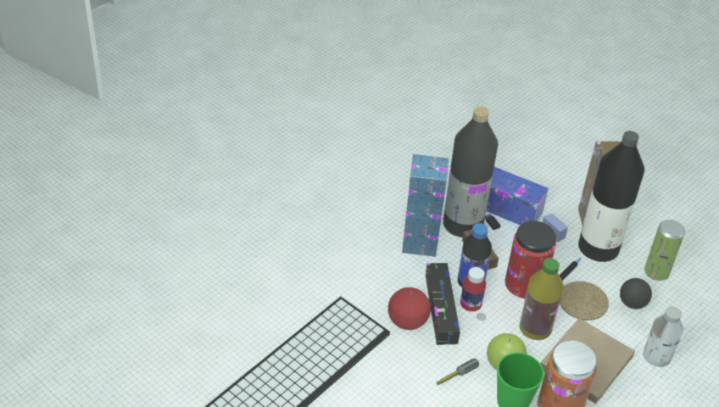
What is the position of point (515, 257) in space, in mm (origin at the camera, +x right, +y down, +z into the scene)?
(306, 105, 2155)

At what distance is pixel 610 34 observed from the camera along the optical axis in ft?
9.476

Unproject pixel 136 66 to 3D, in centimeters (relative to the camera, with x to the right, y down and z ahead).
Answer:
(-54.7, -33.5, 269.6)

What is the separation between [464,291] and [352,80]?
74.6 cm

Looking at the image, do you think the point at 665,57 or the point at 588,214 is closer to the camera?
the point at 588,214

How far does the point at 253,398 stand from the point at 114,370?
27.0 centimetres

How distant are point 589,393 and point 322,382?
0.494m

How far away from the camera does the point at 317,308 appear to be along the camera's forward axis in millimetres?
2176

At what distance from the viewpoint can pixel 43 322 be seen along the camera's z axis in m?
2.118

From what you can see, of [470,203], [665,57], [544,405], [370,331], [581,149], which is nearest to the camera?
[544,405]

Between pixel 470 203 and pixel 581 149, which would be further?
pixel 581 149

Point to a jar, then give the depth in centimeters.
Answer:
(528, 254), 212.6 centimeters

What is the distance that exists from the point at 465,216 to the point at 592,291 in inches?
11.78

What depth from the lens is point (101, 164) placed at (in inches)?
96.08

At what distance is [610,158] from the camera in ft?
7.045

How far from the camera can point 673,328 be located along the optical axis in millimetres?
2045

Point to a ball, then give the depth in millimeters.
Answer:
[635,293], 2171 millimeters

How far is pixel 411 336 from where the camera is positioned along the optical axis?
2.137 m

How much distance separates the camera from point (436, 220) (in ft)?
7.263
